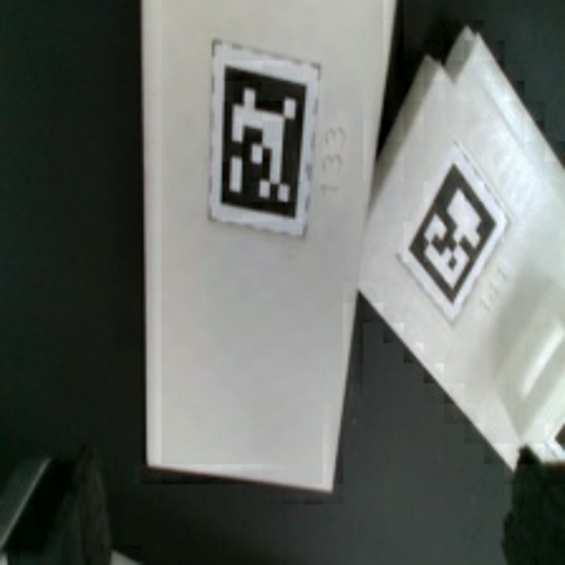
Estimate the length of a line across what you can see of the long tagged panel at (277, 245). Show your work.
Actual size ≈ 5.7 cm
Opposite edges: (145, 245), (359, 245)
Size in the image = 359 - 145 = 214 px
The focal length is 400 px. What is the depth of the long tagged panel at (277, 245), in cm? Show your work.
Distance from the camera = focal length · actual size / size in the image = 400 · 5.7 / 214 = 10.7 cm
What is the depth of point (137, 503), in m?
0.166
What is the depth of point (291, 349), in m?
0.114
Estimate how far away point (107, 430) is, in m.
0.156
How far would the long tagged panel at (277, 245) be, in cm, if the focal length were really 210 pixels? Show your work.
Distance from the camera = focal length · actual size / size in the image = 210 · 5.7 / 214 = 5.6 cm
